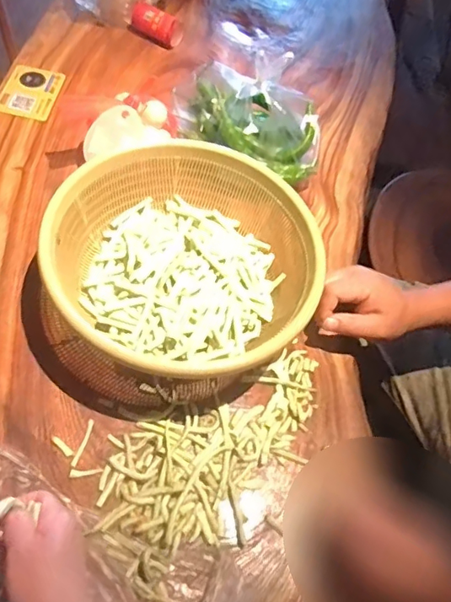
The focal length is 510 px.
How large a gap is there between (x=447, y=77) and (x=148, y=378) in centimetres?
185.5

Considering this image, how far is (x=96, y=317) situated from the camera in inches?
23.88

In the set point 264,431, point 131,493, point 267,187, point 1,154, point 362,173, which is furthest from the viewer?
point 362,173

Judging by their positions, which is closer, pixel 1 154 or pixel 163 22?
pixel 1 154

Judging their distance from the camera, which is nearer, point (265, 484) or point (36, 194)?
point (265, 484)

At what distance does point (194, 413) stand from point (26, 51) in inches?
28.71

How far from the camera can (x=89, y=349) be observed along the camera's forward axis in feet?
2.030

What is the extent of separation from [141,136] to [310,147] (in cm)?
26.5

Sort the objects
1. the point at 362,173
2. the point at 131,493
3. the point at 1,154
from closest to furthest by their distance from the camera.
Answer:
the point at 131,493, the point at 1,154, the point at 362,173

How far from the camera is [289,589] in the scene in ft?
1.722

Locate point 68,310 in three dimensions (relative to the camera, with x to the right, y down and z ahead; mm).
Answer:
(-170, 10, 533)

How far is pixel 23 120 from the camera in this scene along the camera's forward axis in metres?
0.783

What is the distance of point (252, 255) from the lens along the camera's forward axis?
2.211ft

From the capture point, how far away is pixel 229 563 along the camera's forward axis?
50.7cm

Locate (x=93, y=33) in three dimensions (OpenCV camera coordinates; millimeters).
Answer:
(-258, -522, 943)

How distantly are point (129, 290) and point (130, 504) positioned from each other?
0.786 ft

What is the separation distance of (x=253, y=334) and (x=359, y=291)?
140mm

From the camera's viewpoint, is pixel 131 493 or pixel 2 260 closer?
pixel 131 493

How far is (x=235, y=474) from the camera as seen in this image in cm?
56.4

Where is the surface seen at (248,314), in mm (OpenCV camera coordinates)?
(26, 16, 634)

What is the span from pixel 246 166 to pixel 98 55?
46.8 centimetres

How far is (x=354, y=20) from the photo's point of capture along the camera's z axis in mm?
1089

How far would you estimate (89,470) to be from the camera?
0.546 meters
